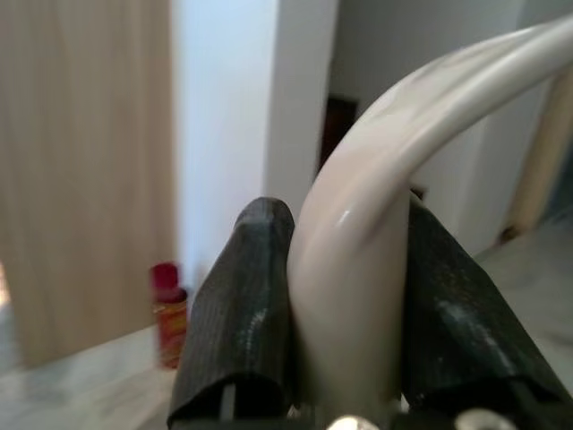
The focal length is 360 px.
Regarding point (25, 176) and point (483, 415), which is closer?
point (483, 415)

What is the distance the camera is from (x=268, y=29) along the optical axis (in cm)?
69.6

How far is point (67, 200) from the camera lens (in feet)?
2.977

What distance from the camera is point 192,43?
85.2 centimetres

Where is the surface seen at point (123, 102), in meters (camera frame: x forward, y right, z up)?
(0.900, -0.406, 0.265)

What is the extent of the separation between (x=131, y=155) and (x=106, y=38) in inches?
11.01

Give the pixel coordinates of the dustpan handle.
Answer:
(376, 242)

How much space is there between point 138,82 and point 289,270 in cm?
97.3

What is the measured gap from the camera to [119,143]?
0.927m

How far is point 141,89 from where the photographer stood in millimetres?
913

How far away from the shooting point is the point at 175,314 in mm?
946

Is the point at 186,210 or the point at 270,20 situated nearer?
the point at 270,20

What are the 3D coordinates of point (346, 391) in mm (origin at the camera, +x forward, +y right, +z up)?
(66, 11, -33)

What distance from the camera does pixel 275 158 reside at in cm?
77.0

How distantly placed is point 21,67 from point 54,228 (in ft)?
1.239

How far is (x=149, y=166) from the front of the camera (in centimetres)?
99.3

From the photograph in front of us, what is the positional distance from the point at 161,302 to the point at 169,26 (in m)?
0.699

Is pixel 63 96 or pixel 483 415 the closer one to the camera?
pixel 483 415
